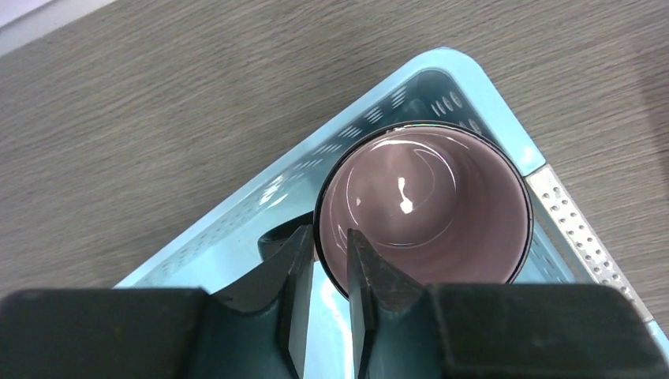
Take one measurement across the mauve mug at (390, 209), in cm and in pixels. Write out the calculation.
Physical span ≈ 8.2 cm
Opposite edges: (315, 215), (528, 199)
Apparent span = √((528 − 315)² + (215 − 199)²) = 214 px
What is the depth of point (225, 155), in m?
0.241
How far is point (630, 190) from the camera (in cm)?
20.5
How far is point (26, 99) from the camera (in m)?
0.258
